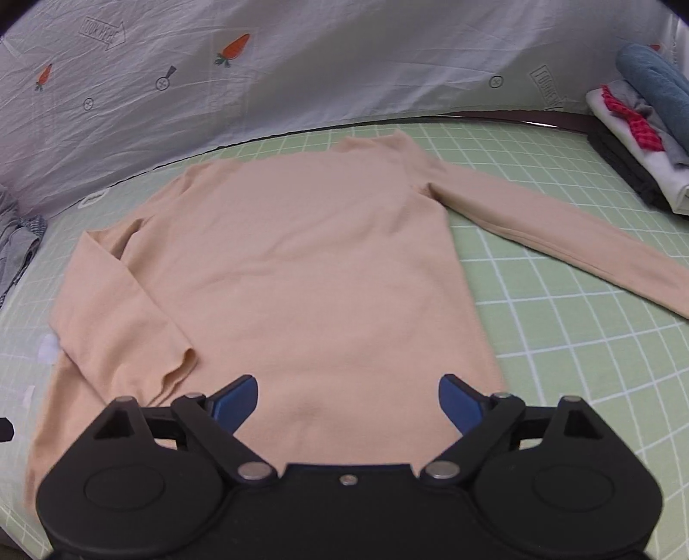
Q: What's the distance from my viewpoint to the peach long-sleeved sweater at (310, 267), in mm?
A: 264
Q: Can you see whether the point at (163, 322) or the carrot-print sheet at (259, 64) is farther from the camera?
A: carrot-print sheet at (259, 64)
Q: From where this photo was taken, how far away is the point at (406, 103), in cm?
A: 46.6
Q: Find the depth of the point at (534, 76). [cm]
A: 38.9
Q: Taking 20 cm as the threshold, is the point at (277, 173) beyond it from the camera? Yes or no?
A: yes
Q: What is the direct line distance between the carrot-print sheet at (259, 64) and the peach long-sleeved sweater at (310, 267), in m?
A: 0.407
